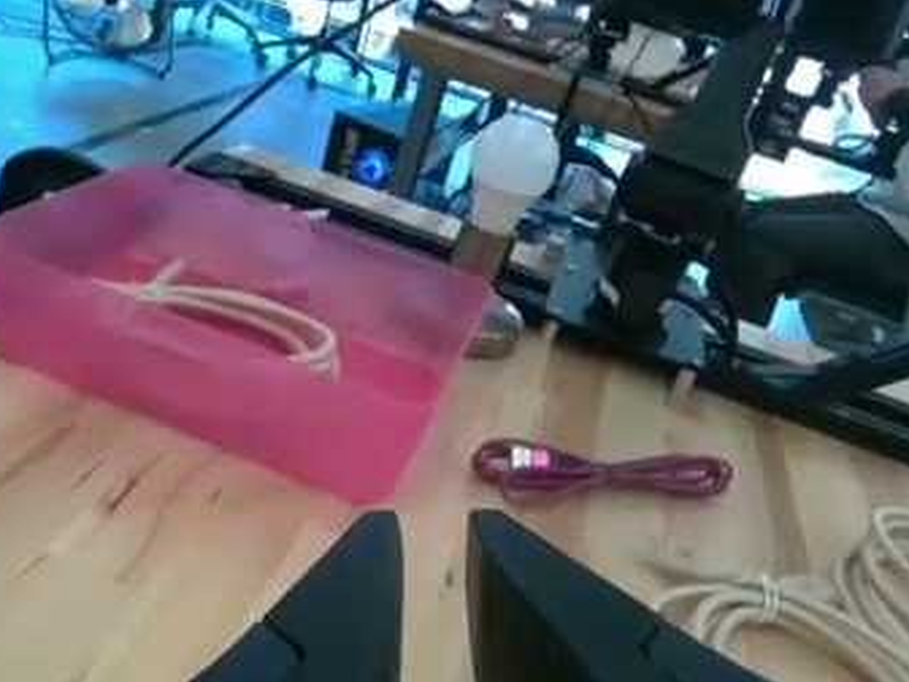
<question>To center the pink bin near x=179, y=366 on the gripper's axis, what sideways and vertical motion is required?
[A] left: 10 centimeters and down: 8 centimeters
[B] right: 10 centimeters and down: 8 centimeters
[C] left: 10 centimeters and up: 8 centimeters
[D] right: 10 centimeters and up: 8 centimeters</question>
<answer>A</answer>
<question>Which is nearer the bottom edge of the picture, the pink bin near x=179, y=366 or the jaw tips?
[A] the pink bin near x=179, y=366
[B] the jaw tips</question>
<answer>B</answer>
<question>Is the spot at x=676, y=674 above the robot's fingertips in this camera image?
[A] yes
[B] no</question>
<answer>B</answer>
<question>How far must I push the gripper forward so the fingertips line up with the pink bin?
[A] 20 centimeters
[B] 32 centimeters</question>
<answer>B</answer>
